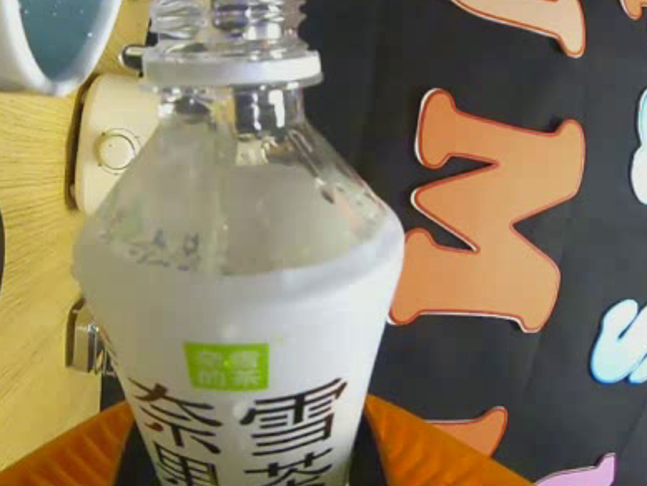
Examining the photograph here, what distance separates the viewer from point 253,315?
0.080 meters

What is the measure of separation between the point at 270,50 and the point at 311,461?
93mm

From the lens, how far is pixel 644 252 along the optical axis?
883mm

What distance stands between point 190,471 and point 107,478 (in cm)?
1.8

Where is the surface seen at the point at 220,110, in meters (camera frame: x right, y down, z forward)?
(-0.017, -0.024, 0.085)

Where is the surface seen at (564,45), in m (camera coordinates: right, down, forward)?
(0.404, -0.348, 0.773)

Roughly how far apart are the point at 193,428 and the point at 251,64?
0.246 feet

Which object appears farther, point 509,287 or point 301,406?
point 509,287

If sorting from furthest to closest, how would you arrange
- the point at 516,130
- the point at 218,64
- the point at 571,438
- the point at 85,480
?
the point at 571,438 → the point at 516,130 → the point at 85,480 → the point at 218,64

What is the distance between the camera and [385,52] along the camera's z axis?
0.696m

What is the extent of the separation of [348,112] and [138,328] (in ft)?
2.127

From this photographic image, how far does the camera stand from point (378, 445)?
4.82 inches

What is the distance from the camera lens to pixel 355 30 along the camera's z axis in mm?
683

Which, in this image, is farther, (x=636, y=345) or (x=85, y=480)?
(x=636, y=345)

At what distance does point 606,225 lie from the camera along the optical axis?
83.9cm

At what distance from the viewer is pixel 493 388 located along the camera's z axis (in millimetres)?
819

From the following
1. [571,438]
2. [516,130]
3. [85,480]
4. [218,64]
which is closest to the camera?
[218,64]

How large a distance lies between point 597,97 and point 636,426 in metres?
0.786

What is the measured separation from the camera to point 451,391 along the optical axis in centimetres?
79.6

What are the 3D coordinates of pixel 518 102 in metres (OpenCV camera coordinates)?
(0.296, -0.230, 0.755)

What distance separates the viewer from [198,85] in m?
0.081

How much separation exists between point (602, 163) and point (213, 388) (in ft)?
2.932

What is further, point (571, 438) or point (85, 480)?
point (571, 438)
